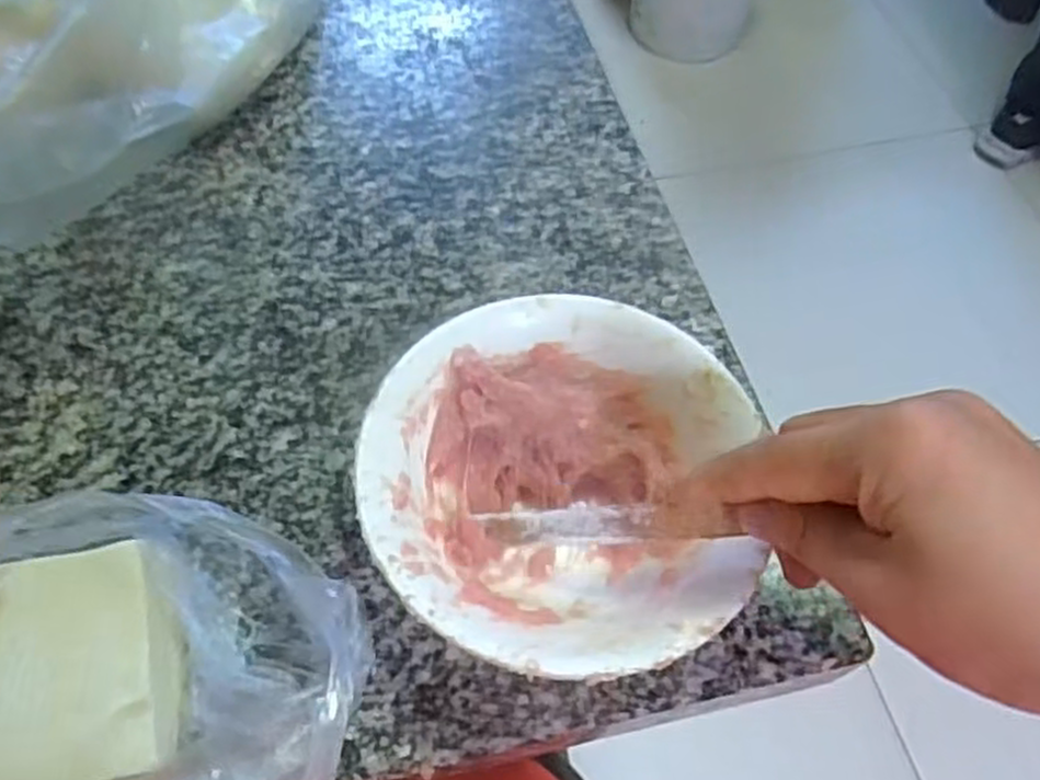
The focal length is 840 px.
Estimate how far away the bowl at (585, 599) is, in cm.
32.5
